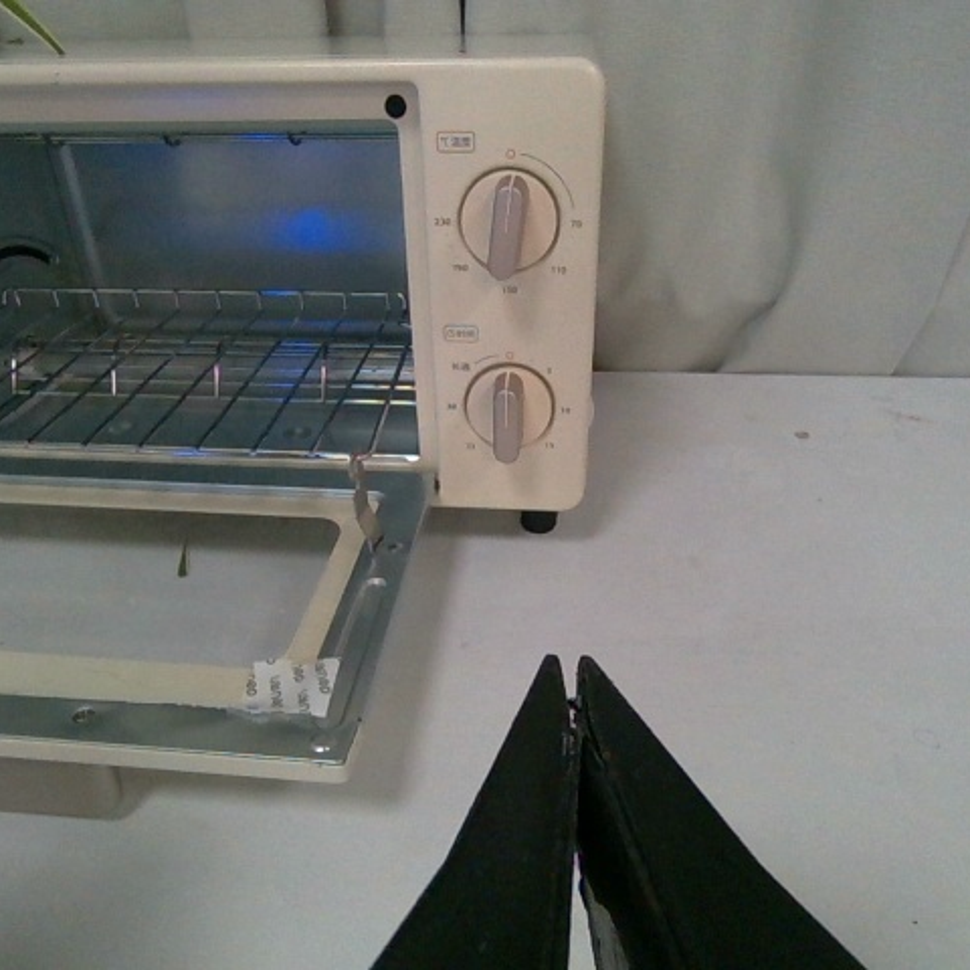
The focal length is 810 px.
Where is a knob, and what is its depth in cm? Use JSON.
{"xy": [510, 207], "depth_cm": 28.0}
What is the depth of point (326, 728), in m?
0.233
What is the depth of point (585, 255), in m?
0.292
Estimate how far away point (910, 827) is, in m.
0.259
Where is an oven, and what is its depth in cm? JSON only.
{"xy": [190, 318], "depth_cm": 52.3}
